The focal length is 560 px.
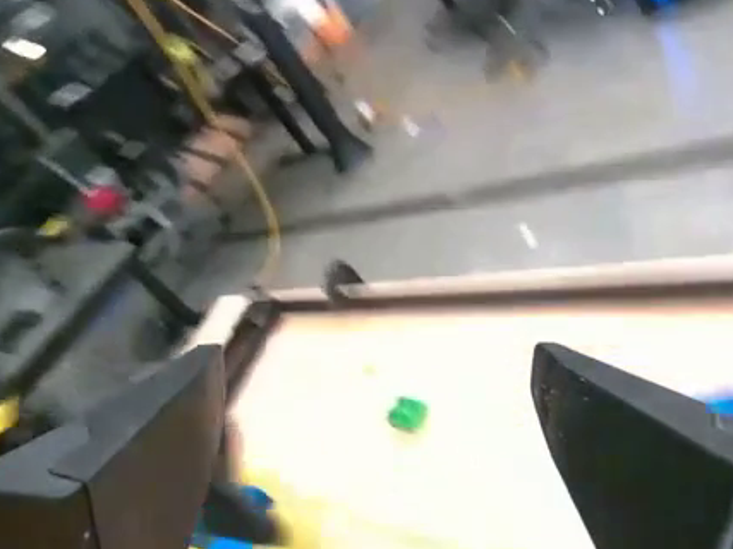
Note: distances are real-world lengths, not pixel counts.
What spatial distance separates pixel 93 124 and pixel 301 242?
1.212m

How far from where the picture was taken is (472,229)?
7.555 ft

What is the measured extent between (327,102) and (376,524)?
3038mm

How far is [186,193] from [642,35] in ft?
10.117

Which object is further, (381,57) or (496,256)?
(381,57)

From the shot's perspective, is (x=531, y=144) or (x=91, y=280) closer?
(x=91, y=280)

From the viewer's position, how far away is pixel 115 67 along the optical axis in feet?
7.415

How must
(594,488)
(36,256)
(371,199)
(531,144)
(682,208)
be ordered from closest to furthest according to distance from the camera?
1. (594,488)
2. (36,256)
3. (682,208)
4. (531,144)
5. (371,199)

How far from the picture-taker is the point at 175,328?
2.944 meters

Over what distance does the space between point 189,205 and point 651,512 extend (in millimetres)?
4420

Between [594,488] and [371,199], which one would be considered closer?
[594,488]

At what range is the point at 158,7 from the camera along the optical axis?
3293 millimetres

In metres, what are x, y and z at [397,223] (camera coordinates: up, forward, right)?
(0.239, 2.648, 0.141)

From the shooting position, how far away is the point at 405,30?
4.505 metres

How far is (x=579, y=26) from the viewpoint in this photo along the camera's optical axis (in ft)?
10.146

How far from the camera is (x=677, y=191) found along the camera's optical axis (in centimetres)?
186.5

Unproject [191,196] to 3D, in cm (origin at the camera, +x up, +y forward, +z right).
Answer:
(61.2, 428.1, -137.6)

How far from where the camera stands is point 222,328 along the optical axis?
0.896 m

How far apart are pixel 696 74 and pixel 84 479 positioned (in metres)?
2.679

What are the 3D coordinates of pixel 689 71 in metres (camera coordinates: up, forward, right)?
(0.812, 2.285, 1.281)

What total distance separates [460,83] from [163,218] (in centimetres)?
216.3

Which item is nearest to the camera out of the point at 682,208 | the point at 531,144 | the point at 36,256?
the point at 36,256

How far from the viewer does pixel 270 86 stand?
3525 millimetres
